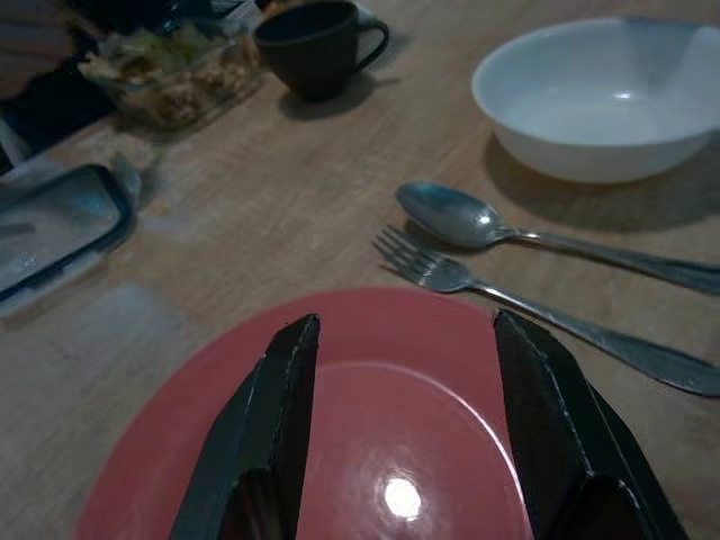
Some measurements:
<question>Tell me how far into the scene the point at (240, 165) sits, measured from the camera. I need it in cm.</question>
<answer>38.0 cm</answer>
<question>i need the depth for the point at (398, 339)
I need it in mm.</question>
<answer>219 mm</answer>
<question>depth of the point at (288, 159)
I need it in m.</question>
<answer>0.372 m</answer>
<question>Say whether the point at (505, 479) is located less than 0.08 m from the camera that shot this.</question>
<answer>no</answer>
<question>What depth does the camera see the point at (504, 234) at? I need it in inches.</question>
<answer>10.3 in</answer>
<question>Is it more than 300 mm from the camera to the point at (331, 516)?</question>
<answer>no</answer>
